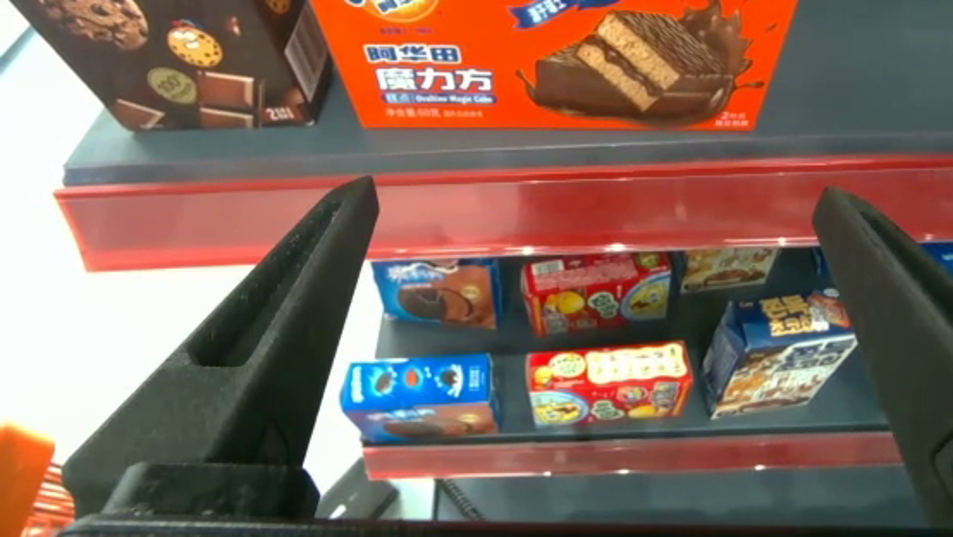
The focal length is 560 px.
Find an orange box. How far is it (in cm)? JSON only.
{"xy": [571, 21], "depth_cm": 19.2}
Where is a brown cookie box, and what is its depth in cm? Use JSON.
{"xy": [162, 0], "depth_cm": 19.3}
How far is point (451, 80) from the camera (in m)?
0.215
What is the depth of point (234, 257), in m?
0.245
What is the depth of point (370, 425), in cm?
49.5
